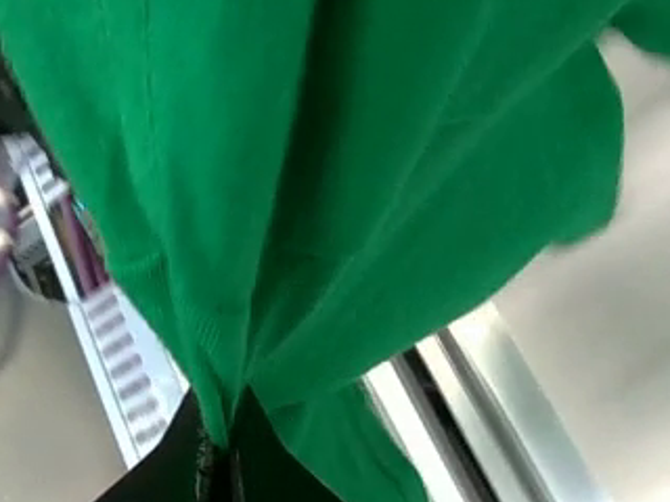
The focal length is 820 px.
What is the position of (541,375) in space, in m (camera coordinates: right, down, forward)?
(0.074, 0.045, 0.305)

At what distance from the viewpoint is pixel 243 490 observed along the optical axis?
0.092 m

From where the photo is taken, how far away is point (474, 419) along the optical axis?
1.018 feet

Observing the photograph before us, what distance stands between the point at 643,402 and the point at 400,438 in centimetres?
8.6

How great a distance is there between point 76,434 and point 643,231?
0.253 metres

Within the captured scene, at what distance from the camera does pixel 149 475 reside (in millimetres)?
97

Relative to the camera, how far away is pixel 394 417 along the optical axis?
319 mm

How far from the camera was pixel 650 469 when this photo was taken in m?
0.287

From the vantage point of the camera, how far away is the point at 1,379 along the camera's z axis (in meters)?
0.388

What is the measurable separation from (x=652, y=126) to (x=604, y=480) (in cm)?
12.7

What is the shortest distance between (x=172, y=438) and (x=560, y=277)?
0.738 feet

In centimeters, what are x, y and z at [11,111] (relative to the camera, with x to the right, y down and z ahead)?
(-11.1, -4.8, 27.3)

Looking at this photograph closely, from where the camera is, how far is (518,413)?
305 millimetres

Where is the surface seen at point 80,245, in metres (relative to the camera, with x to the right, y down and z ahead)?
(-0.123, -0.003, 0.386)

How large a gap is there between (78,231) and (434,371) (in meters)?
0.185

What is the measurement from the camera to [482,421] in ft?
1.013

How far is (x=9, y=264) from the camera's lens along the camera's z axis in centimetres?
40.1
